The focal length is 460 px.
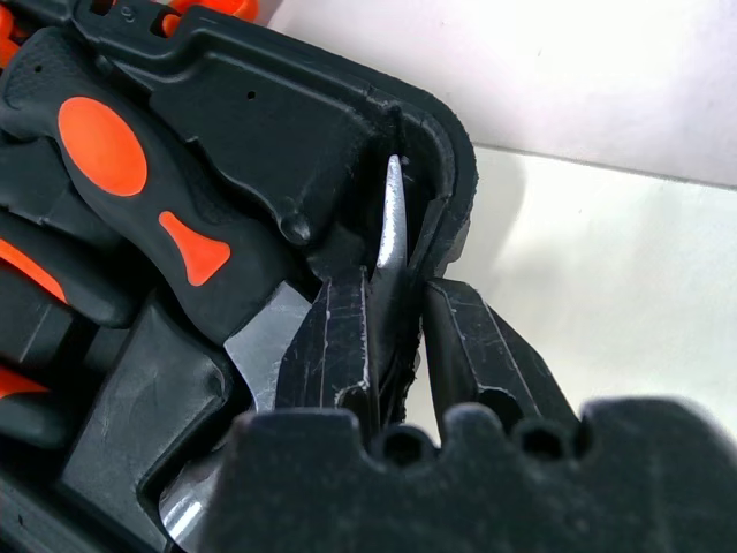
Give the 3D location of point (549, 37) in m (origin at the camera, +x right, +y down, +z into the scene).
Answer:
(0.056, -0.071, 0.135)

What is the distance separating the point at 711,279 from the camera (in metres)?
0.124

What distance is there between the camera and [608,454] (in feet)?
0.179

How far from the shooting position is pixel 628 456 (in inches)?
2.14

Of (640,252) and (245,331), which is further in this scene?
(640,252)

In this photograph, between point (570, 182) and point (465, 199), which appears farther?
point (570, 182)

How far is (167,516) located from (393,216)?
0.088m

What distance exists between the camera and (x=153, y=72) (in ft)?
0.432

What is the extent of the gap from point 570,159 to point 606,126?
13 mm

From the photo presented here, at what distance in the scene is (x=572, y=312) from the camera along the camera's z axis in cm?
13.1

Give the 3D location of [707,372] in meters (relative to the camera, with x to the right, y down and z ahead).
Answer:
(0.092, 0.026, 0.120)

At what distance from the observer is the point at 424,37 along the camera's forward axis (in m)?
0.145

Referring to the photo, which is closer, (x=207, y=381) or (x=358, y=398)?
(x=358, y=398)

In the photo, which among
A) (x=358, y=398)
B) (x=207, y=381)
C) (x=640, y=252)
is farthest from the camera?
(x=640, y=252)

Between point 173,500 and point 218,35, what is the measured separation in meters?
0.122

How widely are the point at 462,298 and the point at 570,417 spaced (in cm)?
3.5

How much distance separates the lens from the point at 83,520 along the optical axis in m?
0.106

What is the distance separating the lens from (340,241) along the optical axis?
12.0 centimetres

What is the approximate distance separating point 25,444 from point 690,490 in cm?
13.9

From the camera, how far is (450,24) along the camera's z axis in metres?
0.142

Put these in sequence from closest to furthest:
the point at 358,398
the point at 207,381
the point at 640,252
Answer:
the point at 358,398, the point at 207,381, the point at 640,252

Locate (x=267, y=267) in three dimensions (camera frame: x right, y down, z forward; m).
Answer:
(-0.023, -0.002, 0.110)

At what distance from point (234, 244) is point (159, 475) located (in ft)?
0.190
